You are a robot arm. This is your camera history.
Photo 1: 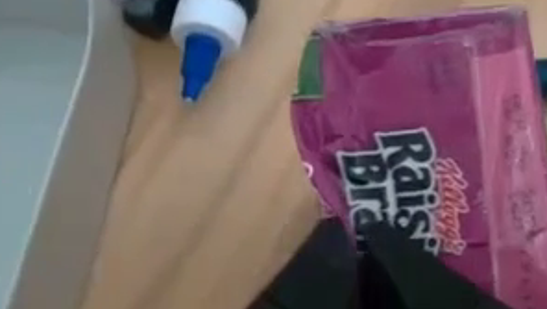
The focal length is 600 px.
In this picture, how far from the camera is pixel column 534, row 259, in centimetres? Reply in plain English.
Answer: The estimated depth of pixel column 534, row 259 from the camera is 10 cm.
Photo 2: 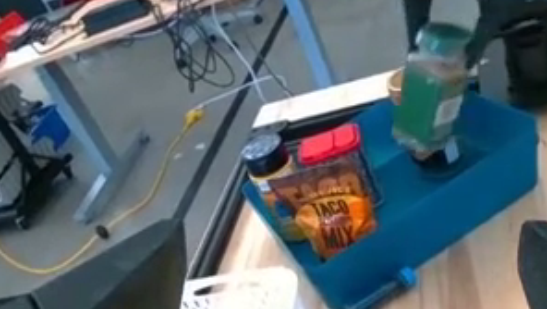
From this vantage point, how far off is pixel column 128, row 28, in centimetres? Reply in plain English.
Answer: The camera is separated from pixel column 128, row 28 by 218 cm.
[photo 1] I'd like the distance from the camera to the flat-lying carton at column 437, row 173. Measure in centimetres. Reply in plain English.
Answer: The flat-lying carton at column 437, row 173 appears at a camera distance of 10 cm.
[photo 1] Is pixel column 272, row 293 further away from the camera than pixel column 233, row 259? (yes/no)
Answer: No.
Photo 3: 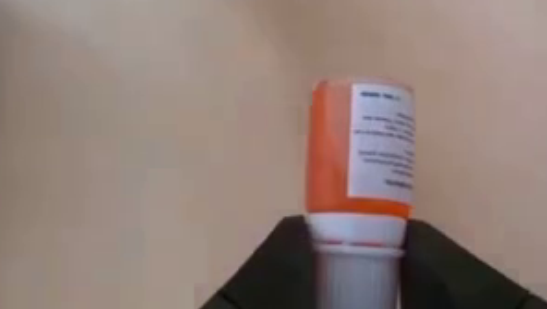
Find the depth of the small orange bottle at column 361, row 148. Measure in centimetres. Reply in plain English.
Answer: The estimated depth of the small orange bottle at column 361, row 148 from the camera is 10 cm.
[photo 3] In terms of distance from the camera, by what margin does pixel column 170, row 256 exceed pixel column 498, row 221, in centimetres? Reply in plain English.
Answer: The additional distance from the camera to pixel column 170, row 256, beyond pixel column 498, row 221, is 3 cm.
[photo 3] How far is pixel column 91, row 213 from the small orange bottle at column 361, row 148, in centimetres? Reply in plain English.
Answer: Pixel column 91, row 213 and the small orange bottle at column 361, row 148 sit about 10 cm from each other.
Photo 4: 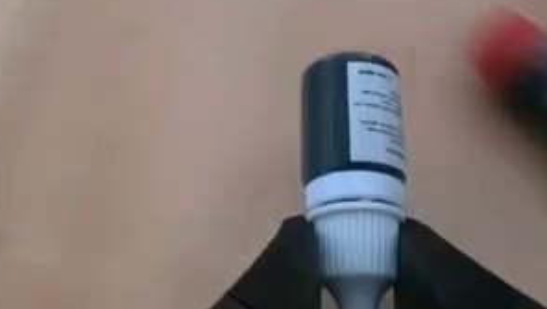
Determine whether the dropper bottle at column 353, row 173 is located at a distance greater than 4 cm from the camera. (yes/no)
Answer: Yes.
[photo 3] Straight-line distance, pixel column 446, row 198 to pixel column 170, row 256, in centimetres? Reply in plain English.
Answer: Measured point to point, pixel column 446, row 198 and pixel column 170, row 256 are 7 cm apart.
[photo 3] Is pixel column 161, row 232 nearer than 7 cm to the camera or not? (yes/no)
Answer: No.
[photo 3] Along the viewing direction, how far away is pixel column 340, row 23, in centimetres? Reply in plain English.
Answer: Pixel column 340, row 23 appears at a camera distance of 16 cm.
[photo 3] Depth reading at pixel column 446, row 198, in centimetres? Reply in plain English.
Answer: Pixel column 446, row 198 is at a depth of 13 cm.
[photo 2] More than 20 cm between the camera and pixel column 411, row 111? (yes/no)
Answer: Yes.
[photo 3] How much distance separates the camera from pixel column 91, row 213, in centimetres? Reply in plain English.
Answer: The camera is separated from pixel column 91, row 213 by 18 cm.
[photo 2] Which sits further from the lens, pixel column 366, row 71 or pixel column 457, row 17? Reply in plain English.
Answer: Checking pixel column 457, row 17 against pixel column 366, row 71, the farther from the camera turns out to be pixel column 366, row 71.
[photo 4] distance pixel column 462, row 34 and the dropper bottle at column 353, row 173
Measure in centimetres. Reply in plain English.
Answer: The distance from pixel column 462, row 34 to the dropper bottle at column 353, row 173 is 6 cm.
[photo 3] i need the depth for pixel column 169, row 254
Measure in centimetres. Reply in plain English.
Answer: The z-distance from the camera to pixel column 169, row 254 is 16 cm.
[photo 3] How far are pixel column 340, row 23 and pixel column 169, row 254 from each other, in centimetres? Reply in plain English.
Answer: The straight-line distance between pixel column 340, row 23 and pixel column 169, row 254 is 8 cm.
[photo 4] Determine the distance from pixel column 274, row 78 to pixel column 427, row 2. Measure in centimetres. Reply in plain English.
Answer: A straight line from pixel column 274, row 78 to pixel column 427, row 2 would be 5 cm long.
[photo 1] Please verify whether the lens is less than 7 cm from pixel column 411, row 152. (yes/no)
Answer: No.
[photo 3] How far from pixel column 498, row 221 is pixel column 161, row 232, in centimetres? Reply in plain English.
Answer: The Euclidean distance from pixel column 161, row 232 to pixel column 498, row 221 measures 9 cm.
